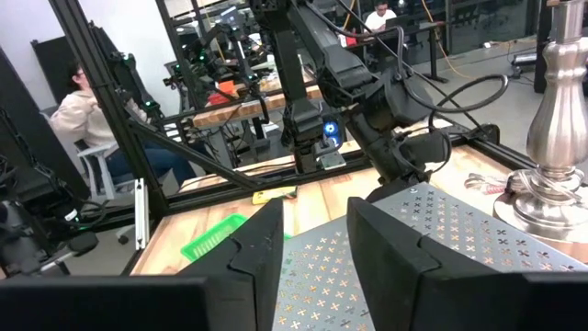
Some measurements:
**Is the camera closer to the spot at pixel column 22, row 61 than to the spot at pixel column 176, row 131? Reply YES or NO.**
NO

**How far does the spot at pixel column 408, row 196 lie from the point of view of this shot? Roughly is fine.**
32 cm

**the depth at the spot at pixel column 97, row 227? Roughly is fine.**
72 cm

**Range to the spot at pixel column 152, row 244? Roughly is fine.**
61 cm

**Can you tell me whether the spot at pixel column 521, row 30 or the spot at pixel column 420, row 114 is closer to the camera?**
The spot at pixel column 420, row 114

